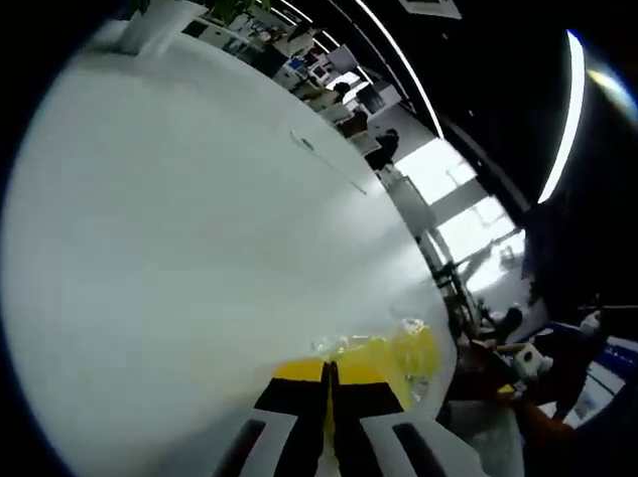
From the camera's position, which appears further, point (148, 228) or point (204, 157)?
point (204, 157)

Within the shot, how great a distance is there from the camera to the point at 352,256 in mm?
294

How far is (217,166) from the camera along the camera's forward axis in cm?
17.9

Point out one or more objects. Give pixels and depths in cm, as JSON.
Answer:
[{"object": "squarish block", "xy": [400, 357], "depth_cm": 22.3}]

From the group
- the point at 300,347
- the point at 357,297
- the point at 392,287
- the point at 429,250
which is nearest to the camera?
the point at 300,347

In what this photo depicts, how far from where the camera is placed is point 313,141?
1.580ft

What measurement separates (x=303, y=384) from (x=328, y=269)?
0.519 feet

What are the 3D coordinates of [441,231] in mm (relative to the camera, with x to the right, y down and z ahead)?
(2550, -185, 3926)

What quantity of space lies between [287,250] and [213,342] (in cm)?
11.2

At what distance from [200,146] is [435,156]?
539.2 cm

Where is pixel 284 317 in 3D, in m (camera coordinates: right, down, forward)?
(-0.026, 0.058, 0.150)

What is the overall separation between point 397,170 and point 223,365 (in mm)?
4700

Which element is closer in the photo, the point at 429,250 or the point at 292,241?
the point at 292,241

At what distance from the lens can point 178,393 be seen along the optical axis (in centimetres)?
6.6

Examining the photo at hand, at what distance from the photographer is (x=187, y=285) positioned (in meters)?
0.107

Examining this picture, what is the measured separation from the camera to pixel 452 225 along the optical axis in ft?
12.530

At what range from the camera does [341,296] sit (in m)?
0.220

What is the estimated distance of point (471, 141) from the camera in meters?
3.042
